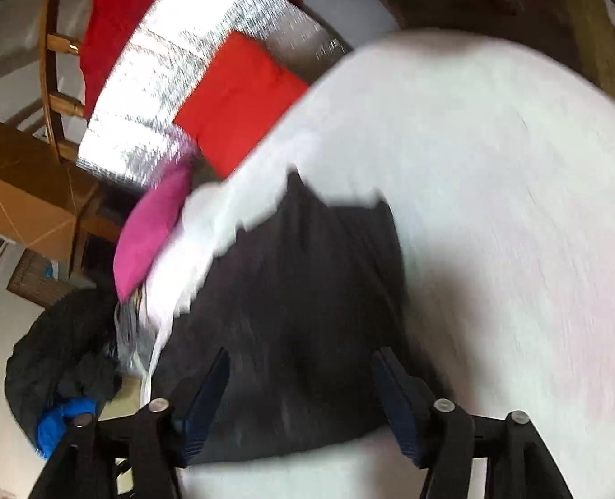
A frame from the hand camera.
deeper object, the surface at (263, 178) vs the surface at (363, 278): The surface at (263, 178).
sensor-to-surface at (213, 80) distance: 73.9 cm.
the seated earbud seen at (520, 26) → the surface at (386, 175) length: Not found.
